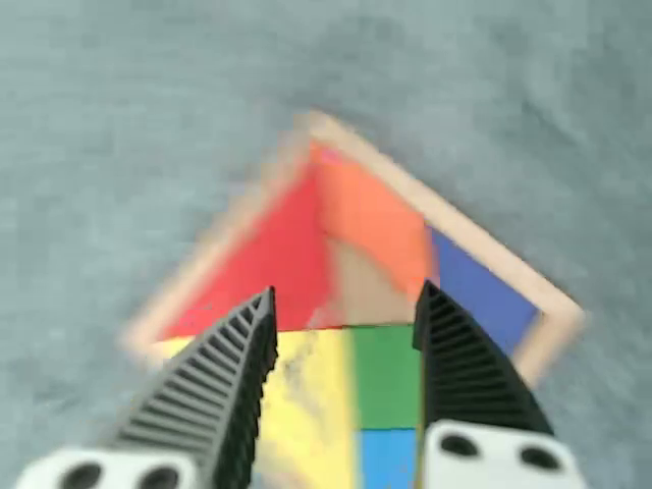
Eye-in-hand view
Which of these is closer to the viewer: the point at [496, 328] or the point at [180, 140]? The closer one is the point at [496, 328].
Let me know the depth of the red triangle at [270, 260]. Estimated at 0.178 meters.
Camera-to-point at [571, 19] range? It's roughly 0.187 meters from the lens.
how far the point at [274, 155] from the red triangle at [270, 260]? Around 0.046 meters, point to point.
